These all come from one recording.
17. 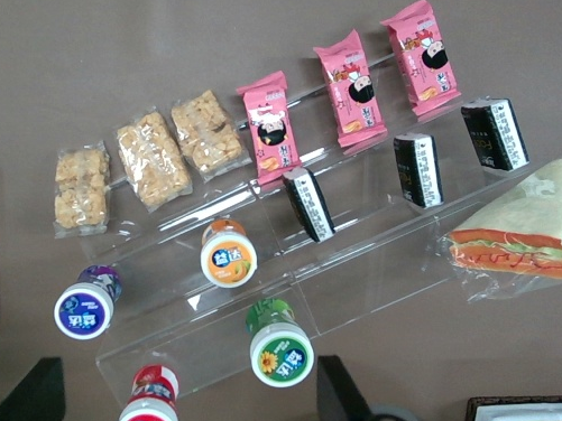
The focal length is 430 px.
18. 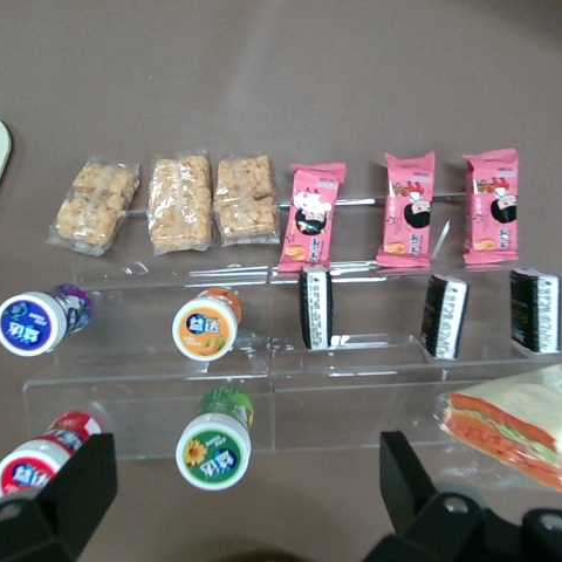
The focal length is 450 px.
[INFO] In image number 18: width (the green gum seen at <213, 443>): 0.053 m
